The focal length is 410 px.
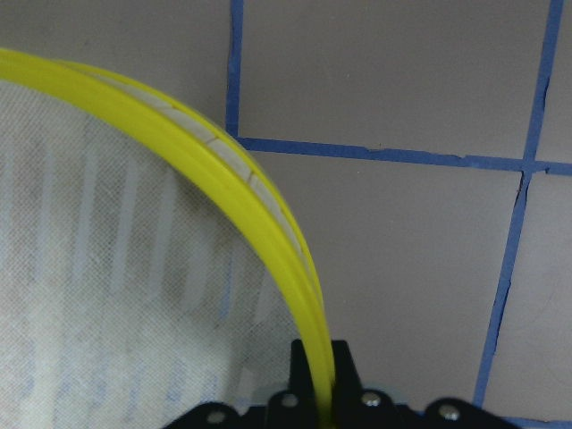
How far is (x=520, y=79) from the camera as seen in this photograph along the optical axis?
1.023 ft

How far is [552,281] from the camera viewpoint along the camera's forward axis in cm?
34.8

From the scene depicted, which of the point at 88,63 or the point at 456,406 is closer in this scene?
the point at 456,406

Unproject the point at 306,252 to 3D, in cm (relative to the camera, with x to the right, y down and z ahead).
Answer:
(0.5, 1.4, 14.2)

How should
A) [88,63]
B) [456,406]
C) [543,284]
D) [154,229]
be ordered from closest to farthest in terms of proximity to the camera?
[456,406]
[154,229]
[88,63]
[543,284]

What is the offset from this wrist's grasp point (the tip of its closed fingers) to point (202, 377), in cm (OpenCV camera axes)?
(-4.5, 0.4, 0.0)

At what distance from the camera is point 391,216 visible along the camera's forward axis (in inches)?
13.27

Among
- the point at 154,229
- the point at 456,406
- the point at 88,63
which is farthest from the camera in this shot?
the point at 88,63

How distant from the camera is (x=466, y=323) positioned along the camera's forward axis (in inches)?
14.09

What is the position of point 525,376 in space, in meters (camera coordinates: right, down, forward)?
(0.210, 0.149, 0.370)

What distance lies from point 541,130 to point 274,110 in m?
0.208

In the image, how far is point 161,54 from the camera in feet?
1.035

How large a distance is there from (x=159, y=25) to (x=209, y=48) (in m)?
0.041

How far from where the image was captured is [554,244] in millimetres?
341

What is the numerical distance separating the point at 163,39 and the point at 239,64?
60 millimetres

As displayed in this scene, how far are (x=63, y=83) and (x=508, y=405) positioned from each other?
0.431 meters

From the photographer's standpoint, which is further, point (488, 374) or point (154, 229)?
point (488, 374)

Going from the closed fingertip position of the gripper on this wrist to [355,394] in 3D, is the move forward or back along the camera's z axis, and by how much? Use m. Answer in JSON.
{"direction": "back", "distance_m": 0.043}

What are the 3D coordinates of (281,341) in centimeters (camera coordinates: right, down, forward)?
(-0.4, 4.8, 15.1)

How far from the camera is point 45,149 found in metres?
0.134

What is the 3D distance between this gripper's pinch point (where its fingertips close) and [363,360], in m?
0.226

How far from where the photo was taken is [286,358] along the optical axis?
0.152 metres

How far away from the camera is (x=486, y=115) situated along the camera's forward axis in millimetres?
318

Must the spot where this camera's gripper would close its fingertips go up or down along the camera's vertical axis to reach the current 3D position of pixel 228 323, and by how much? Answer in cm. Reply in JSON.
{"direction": "up", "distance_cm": 1.8}

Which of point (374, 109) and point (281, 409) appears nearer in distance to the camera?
point (281, 409)

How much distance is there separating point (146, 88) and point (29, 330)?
100 mm

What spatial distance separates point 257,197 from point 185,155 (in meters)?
0.022
